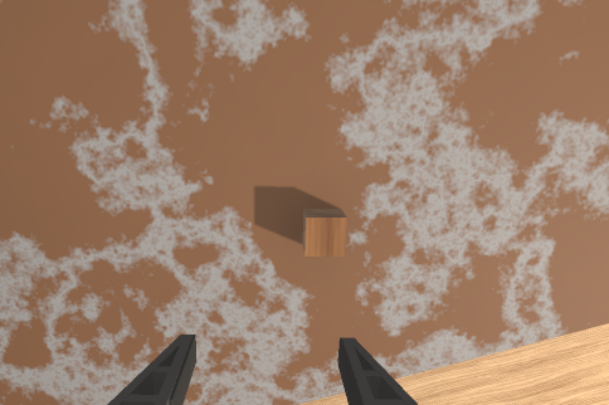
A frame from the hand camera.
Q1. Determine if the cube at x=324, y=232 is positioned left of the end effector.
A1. no

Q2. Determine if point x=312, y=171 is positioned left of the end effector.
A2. no

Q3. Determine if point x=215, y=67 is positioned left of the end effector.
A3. yes

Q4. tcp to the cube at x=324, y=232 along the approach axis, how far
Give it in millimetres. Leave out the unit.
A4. 172

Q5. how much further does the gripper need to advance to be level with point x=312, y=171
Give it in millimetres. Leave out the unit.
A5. 201

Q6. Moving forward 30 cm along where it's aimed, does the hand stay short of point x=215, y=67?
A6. no

